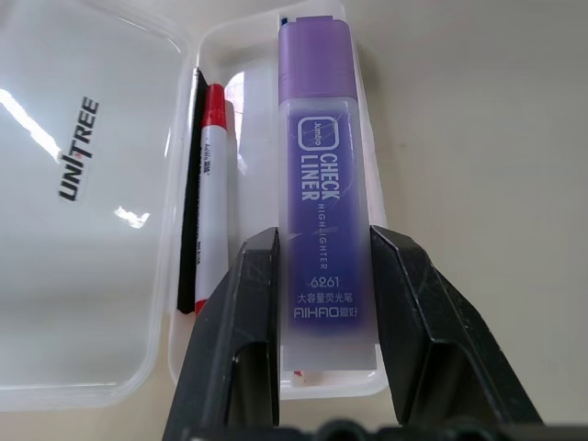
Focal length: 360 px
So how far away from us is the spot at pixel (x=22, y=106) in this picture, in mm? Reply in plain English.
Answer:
The depth of the spot at pixel (x=22, y=106) is 149mm.
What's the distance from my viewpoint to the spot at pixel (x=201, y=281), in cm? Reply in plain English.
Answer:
The camera is separated from the spot at pixel (x=201, y=281) by 15.6cm.
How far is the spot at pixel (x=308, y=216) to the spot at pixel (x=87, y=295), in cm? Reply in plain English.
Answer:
Measured point to point, the spot at pixel (x=308, y=216) and the spot at pixel (x=87, y=295) are 10.1cm apart.
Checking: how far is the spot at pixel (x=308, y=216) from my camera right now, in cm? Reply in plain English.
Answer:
In this image, the depth of the spot at pixel (x=308, y=216) is roughly 9.0cm.
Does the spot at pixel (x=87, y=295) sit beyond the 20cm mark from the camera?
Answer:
Nope.
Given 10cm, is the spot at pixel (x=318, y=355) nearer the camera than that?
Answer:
Yep.
